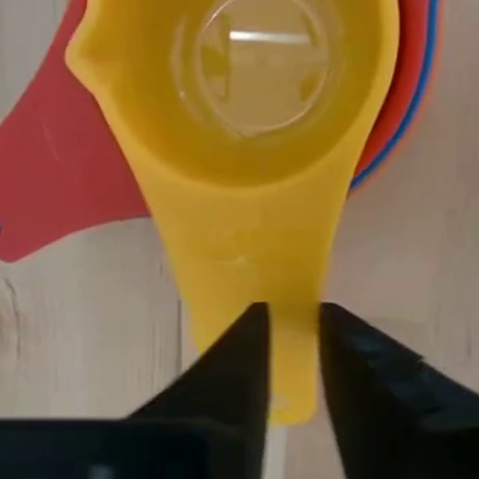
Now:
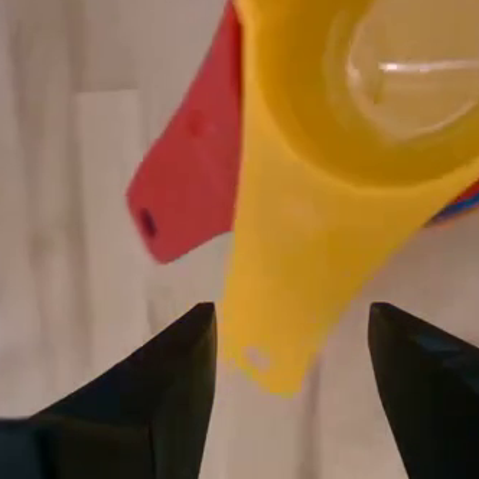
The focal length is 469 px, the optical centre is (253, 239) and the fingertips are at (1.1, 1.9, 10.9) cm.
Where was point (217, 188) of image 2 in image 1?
[73, 182]
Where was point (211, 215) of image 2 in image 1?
[70, 212]
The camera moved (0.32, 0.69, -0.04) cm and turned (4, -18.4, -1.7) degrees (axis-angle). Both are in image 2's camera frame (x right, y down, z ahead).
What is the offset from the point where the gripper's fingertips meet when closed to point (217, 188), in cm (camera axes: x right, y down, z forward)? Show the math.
In image 1: (73, 182)
Lens distortion: small
Corrected for the turn = (73, 182) rotated by (-4, 18.4, 1.7) degrees = (233, 215)
Disparity in y = 215 - 188 = 27 px
Pixels from centre = 215 - 239 = -24 px
Depth = (focal length · move down - pixels from centre · move ahead) / disparity = (469 · 0.69 - (-24) · (-0.04)) / 27 = (323.61 - 0.96) / 27 = 322.65 / 27 = 11.9 cm
Right of the camera = (x - centre x) · depth / focal length = (217 - 253) · 11.9 / 469 = -0.9 cm
Down from the camera = (y - centre y) · depth / focal length = (188 - 239) · 11.9 / 469 = -1.3 cm
From the fingertips = (right, down, depth) - fingertips = (-0.9, -1.3, 11.9) - (1.1, 1.9, 10.9) = (-2.0, -3.2, 1.0) cm
Between the fingers? no
